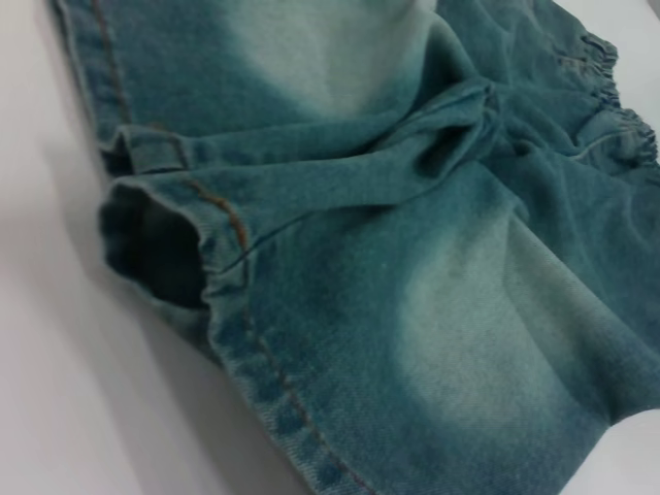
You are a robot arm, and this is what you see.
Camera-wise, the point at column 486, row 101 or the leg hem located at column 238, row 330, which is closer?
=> leg hem located at column 238, row 330
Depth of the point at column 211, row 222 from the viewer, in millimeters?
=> 182
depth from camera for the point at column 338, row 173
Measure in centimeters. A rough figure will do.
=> 24
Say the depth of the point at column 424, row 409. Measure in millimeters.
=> 240
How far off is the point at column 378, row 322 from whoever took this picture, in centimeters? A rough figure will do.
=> 24
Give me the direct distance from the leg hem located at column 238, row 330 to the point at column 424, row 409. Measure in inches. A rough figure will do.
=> 3
